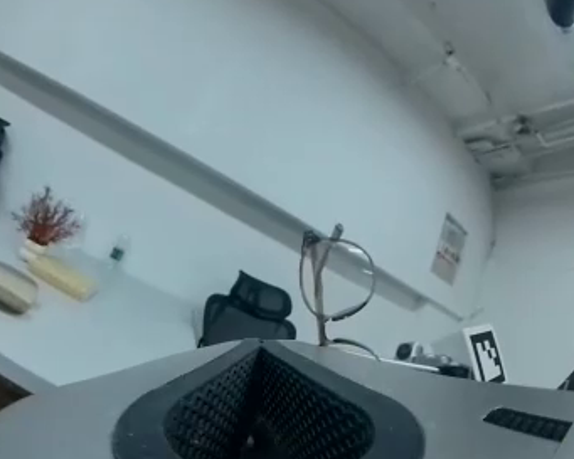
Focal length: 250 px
Based on this photo, what's the distance between the surface at (211, 190) and the surface at (425, 68)?
A) 1.92 meters
B) 0.90 meters
C) 0.42 meters
=> A
The surface at (354, 335) and the surface at (118, 315): which of them is farther from the lens?
A) the surface at (118, 315)
B) the surface at (354, 335)
=> B
In three-dimensional space, how far apart are the surface at (276, 251) and the surface at (118, 315)?
A) 1.97 meters
B) 0.99 meters
C) 3.94 meters
D) 7.87 meters
=> B
What distance separates the surface at (211, 190) from the camera?
A) 1.39 meters
B) 0.61 meters
C) 0.92 meters
D) 2.11 meters
=> A
Measure the straight-line distance from the surface at (354, 335) to the surface at (436, 15).
A) 2.46 meters
B) 1.50 meters
=> A
